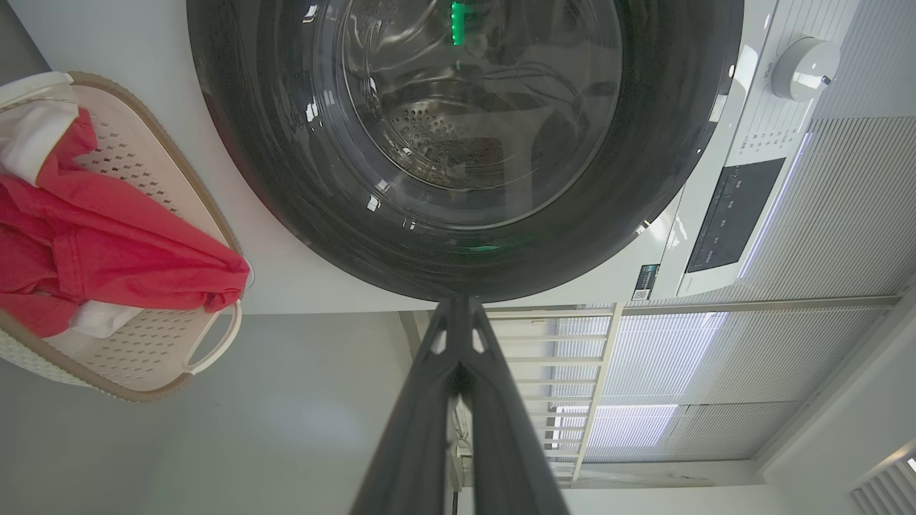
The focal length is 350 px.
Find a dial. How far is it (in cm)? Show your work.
Position in the image: (801, 67)
Edge pixels: (796, 101), (812, 37)
Span in the image = sqrt((812 - 796)^2 + (101 - 37)^2) = 66 px
Actual span ≈ 5.7 cm
Depth = focal length * actual span / span in the image = 350 * 5.7 / 66 = 30.2 cm
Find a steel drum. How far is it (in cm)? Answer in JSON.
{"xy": [444, 135], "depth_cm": 39.9}
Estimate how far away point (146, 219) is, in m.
0.342
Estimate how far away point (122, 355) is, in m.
0.357
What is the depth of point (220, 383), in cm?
56.8
